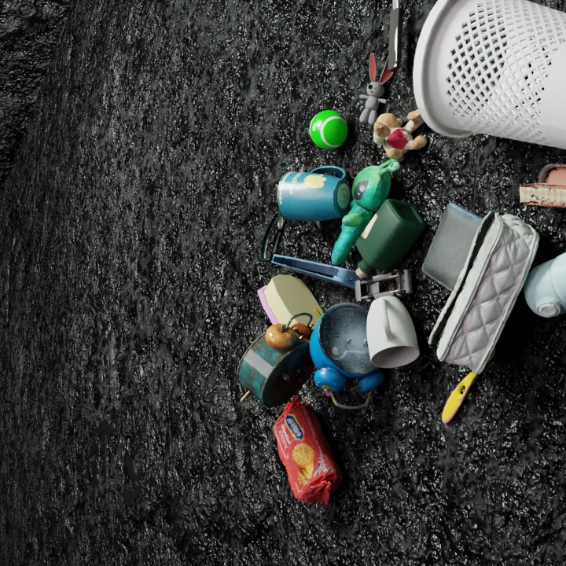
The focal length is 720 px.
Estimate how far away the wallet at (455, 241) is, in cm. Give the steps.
Edge pixels: (466, 209), (437, 282)
True size ≈ 10.9 cm
Size in pixels = sqrt((466 - 437)^2 + (282 - 209)^2) = 79 px
Depth = focal length * true size / size in pixels = 720 * 10.9 / 79 = 99.3 cm
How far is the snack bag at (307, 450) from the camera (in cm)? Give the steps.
Edge pixels: (286, 404), (328, 503)
True size ≈ 17.3 cm
Size in pixels = sqrt((328 - 286)^2 + (503 - 404)^2) = 108 px
Depth = focal length * true size / size in pixels = 720 * 17.3 / 108 = 115.3 cm
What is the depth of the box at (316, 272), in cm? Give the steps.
Edge pixels: (271, 259), (359, 281)
True size ≈ 15.3 cm
Size in pixels = sqrt((359 - 271)^2 + (281 - 259)^2) = 91 px
Depth = focal length * true size / size in pixels = 720 * 15.3 / 91 = 121.1 cm
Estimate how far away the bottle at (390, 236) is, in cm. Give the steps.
Edge pixels: (410, 204), (358, 274)
True size ≈ 13.3 cm
Size in pixels = sqrt((410 - 358)^2 + (274 - 204)^2) = 87 px
Depth = focal length * true size / size in pixels = 720 * 13.3 / 87 = 110.1 cm
